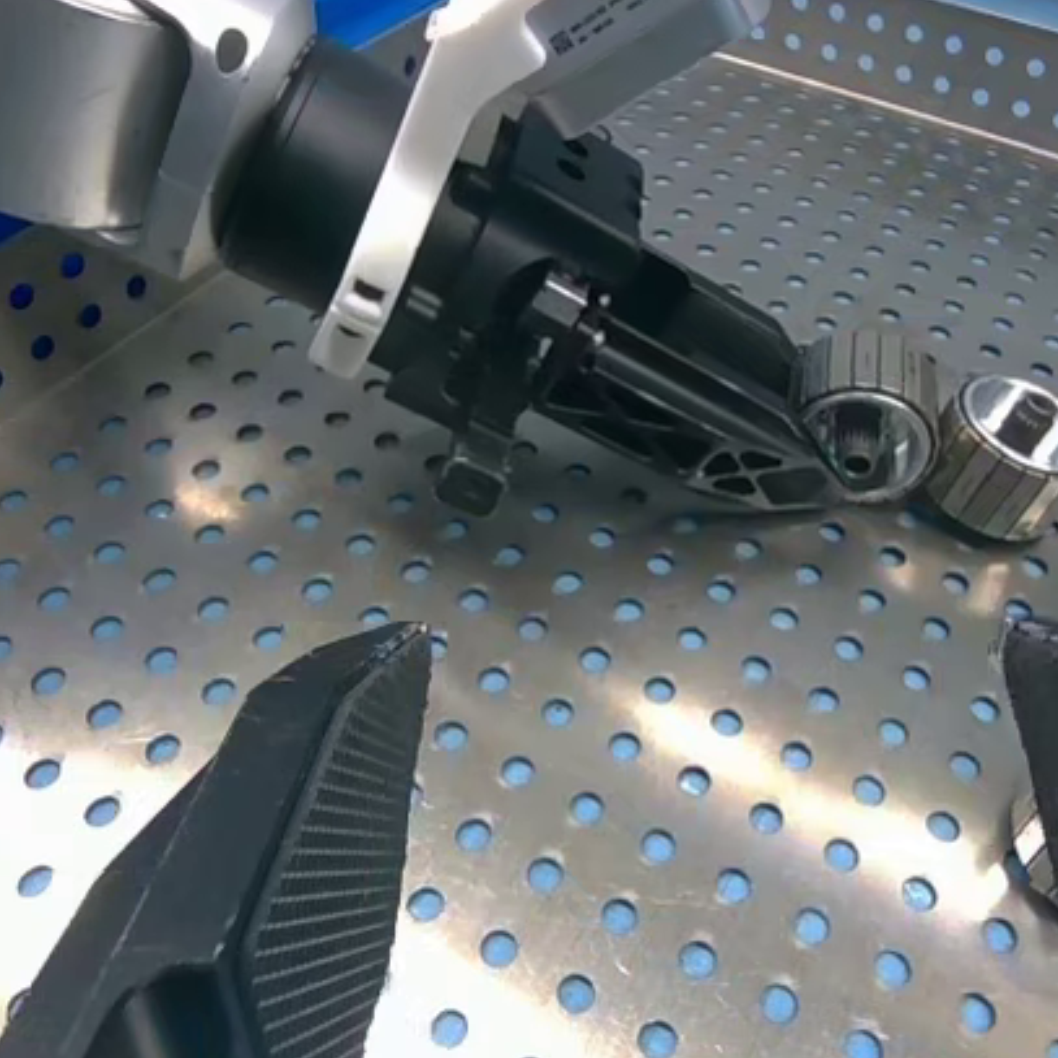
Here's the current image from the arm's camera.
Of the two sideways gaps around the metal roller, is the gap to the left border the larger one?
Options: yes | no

yes

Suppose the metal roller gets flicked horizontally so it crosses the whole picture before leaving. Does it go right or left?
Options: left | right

left

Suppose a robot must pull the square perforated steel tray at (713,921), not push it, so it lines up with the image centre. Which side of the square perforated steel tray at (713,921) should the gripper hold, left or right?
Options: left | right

left

